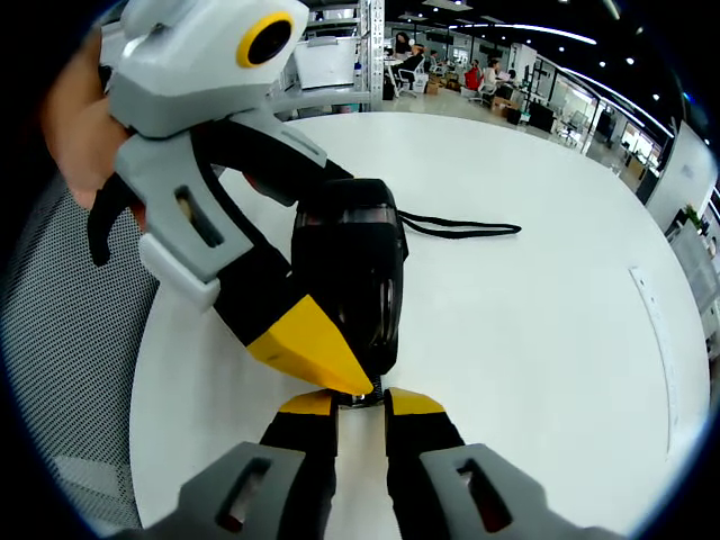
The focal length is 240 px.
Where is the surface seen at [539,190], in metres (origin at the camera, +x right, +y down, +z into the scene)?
(0.244, -0.122, 0.249)

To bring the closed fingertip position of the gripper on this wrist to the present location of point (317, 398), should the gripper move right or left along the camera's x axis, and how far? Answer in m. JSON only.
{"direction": "left", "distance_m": 0.024}

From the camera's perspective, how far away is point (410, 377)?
12.7cm

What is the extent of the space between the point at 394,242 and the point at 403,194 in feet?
0.54

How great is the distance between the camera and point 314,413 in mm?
81

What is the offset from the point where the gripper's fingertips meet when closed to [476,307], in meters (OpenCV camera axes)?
(0.074, -0.041, 0.026)

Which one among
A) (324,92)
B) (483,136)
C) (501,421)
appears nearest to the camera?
(501,421)

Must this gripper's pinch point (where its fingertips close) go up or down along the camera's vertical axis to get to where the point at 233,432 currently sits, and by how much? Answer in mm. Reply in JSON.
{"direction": "down", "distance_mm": 31}

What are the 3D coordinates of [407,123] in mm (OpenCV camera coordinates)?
(80, -286, 368)

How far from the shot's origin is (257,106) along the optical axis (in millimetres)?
93

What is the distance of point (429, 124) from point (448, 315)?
392 mm

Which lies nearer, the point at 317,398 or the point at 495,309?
the point at 317,398

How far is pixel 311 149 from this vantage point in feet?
0.41

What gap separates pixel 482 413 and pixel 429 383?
1.54 inches

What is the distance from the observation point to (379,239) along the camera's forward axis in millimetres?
81

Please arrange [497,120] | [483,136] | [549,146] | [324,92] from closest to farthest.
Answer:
1. [483,136]
2. [549,146]
3. [324,92]
4. [497,120]

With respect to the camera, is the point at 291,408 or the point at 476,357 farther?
the point at 476,357

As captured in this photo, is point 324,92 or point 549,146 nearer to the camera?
point 549,146

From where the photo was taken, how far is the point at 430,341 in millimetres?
139

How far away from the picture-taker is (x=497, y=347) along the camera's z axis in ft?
0.44

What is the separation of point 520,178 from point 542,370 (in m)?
0.27

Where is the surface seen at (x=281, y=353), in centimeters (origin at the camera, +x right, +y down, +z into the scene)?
(-2.6, 2.4, 6.9)

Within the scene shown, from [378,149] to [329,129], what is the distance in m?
0.12

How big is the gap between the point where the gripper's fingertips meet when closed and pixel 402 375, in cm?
1.9

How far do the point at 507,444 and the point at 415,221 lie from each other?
186 millimetres

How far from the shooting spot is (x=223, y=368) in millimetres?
128

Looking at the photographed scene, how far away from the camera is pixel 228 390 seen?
0.393ft
